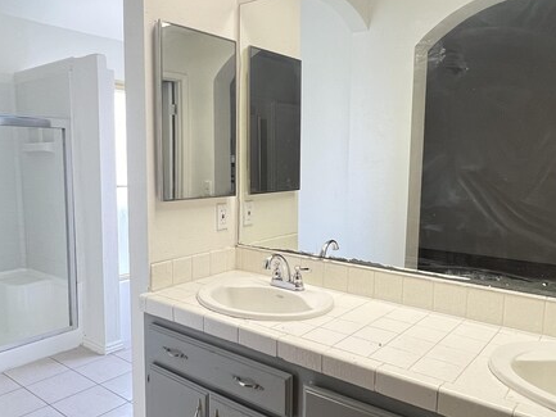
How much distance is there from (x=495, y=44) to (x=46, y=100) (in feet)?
10.4

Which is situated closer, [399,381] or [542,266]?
[399,381]

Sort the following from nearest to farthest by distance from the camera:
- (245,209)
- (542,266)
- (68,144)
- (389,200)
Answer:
(542,266), (389,200), (245,209), (68,144)

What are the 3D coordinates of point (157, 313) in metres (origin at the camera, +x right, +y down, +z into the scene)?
(-0.45, 0.39, 1.73)

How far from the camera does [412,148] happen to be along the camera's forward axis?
69.9 inches

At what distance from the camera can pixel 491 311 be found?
1.54 m

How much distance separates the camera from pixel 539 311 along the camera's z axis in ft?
4.80

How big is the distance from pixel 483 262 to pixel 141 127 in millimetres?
1322

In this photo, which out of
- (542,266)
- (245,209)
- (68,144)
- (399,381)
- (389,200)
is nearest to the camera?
(399,381)

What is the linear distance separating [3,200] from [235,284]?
110 inches

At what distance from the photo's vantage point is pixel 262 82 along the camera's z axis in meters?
2.14

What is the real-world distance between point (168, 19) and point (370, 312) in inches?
52.6

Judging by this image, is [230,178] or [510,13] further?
[230,178]

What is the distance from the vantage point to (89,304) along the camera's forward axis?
3417 mm

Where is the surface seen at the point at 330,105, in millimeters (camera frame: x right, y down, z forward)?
(218, -428, 1985)

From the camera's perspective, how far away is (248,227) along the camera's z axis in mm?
2208

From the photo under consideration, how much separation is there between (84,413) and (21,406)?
1.27ft

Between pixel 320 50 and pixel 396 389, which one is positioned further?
pixel 320 50

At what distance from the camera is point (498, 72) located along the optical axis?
5.15 ft

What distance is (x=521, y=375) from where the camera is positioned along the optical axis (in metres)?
1.25

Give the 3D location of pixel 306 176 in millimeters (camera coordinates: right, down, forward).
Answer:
(123, -141, 2085)

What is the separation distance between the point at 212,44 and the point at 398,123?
83cm

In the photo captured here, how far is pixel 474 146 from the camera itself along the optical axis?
5.38 ft
